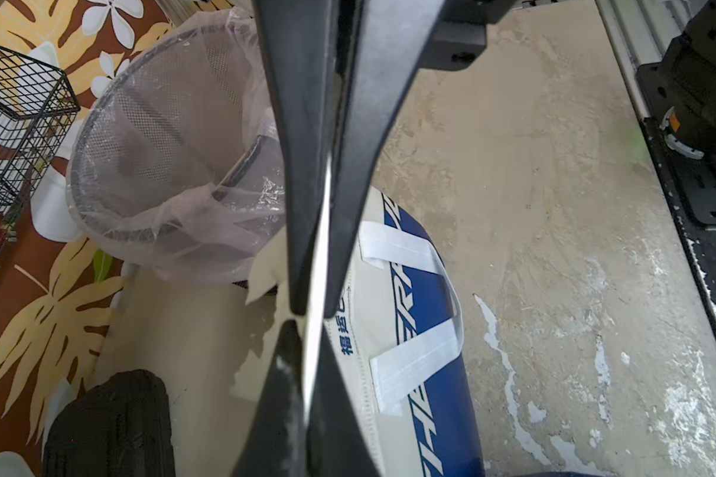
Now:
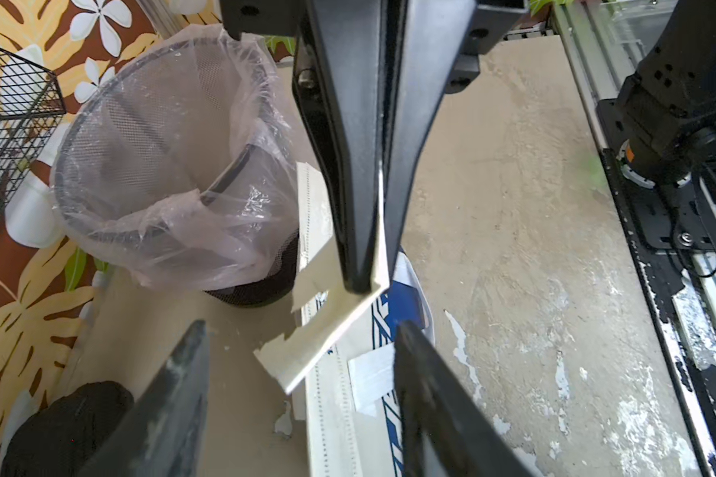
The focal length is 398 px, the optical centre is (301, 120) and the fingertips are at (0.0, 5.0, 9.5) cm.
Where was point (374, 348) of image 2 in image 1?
[398, 343]
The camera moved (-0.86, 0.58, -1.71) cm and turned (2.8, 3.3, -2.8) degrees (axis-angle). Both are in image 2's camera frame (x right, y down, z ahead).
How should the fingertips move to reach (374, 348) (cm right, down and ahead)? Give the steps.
Match in image 1: (398, 343)
Lens distortion: small, but non-square pixels can throw off triangulation
Depth by eye ≈ 28.9 cm
Right of the camera ≈ 5.3 cm
Down from the camera ≈ 15.5 cm
From the fingertips = (right, down, depth) - fingertips = (5.3, 15.5, 28.9) - (0.0, 5.0, 9.5) = (5.3, 10.5, 19.4) cm
Between the fingers? no
